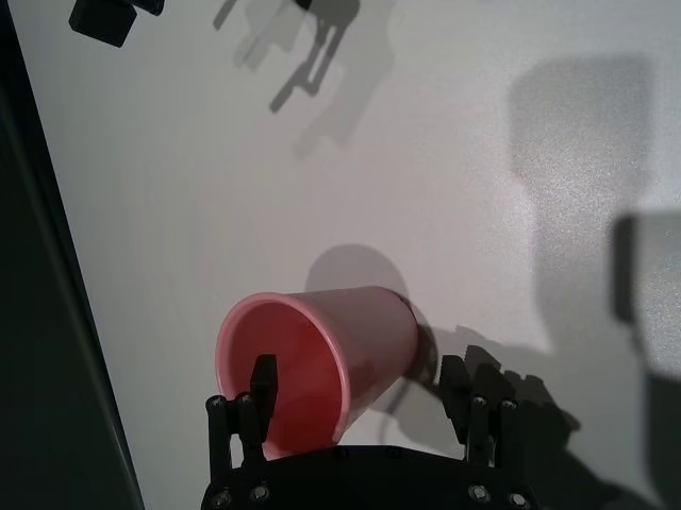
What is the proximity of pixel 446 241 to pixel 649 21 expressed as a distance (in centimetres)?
11.3

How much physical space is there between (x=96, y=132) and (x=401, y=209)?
318mm

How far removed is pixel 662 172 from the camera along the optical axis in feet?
0.502

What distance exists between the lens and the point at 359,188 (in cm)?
22.8

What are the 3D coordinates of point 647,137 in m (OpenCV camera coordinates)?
(0.117, -0.044, 0.155)

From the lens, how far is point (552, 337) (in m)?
0.176

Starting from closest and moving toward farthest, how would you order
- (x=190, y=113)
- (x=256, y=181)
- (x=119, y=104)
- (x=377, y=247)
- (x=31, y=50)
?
1. (x=377, y=247)
2. (x=256, y=181)
3. (x=190, y=113)
4. (x=119, y=104)
5. (x=31, y=50)

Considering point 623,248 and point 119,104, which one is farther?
point 119,104

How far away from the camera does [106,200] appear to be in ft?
1.237

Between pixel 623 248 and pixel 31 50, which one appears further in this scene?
pixel 31 50

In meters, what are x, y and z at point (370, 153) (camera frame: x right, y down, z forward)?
(0.018, -0.054, 0.222)

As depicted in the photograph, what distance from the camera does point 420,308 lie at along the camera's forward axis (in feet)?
0.692

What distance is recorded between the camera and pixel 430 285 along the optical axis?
0.207 m

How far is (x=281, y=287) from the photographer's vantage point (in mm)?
264

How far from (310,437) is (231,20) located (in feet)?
0.855

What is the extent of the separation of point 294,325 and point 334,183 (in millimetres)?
84

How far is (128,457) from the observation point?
0.602 m

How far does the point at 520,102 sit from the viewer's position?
0.179m

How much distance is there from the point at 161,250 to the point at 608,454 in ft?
1.028

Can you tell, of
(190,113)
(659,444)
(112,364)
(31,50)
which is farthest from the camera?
(31,50)

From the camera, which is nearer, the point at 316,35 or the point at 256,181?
the point at 316,35

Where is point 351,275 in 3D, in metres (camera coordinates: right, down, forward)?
(0.008, 0.012, 0.234)

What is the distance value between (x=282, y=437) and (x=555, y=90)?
18.1cm
